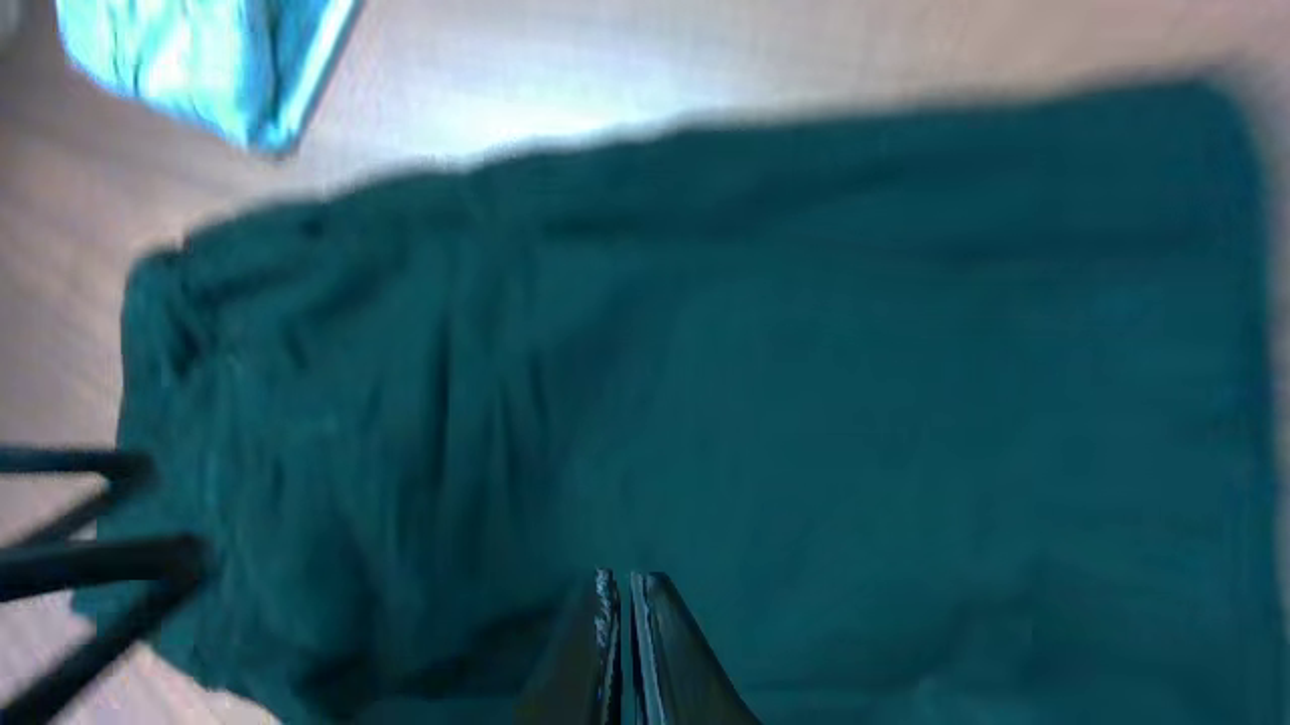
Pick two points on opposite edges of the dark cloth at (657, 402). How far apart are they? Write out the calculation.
True span ≈ 50.6 cm
Endpoints: (123, 402), (1272, 402)
Apparent span = 1272 − 123 = 1149 px
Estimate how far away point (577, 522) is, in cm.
26.3
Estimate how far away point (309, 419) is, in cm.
30.3
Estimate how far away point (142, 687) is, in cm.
37.8
